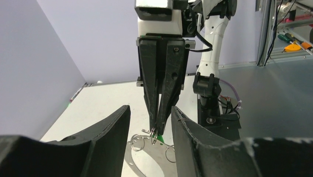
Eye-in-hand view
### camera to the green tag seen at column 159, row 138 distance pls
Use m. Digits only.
0.215

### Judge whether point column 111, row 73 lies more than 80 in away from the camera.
no

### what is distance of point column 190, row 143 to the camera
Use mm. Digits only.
66

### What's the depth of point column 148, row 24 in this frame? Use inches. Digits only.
7.9

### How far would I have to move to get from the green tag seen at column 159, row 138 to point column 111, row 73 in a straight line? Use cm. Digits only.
85.7

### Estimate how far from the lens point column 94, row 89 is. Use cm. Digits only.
96.4

